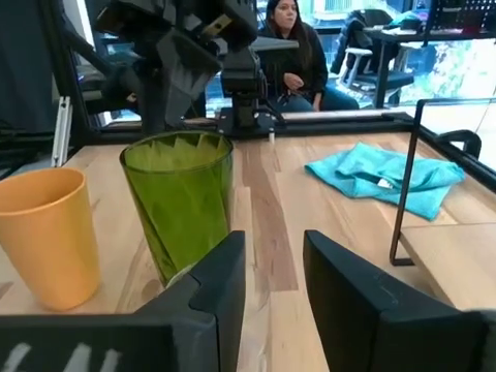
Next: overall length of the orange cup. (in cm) 13.5 centimeters
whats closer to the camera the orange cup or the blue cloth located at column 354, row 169 the orange cup
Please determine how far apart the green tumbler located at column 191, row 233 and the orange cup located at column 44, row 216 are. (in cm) 12.0 centimeters
